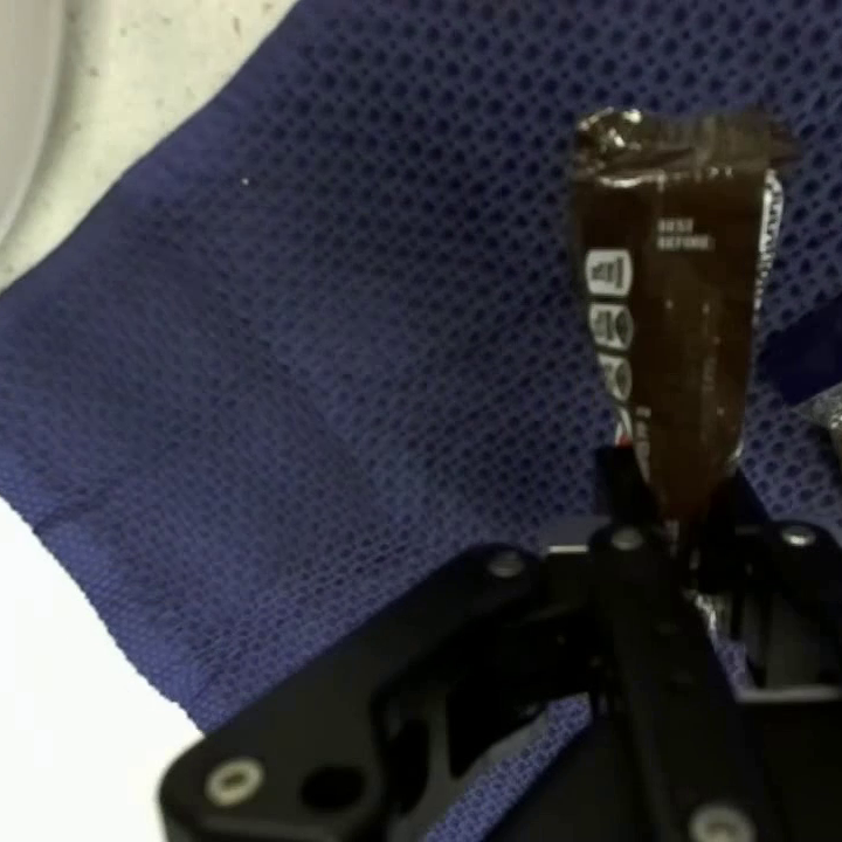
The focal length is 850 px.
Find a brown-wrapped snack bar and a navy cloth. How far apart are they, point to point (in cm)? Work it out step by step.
Brown-wrapped snack bar: pixel (675, 177), depth ≈ 12.1 cm
Navy cloth: pixel (270, 399), depth ≈ 22.5 cm
Offset in the image plane ≈ 9.1 cm
Depth offset = 22.5 - 12.1 = 10.4 cm
Total distance = √(offset in the image plane² + depth offset²) = √(9.1² + 10.4²) = 13.8 cm
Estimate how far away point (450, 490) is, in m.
0.229
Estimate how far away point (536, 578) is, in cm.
11.8
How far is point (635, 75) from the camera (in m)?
0.174
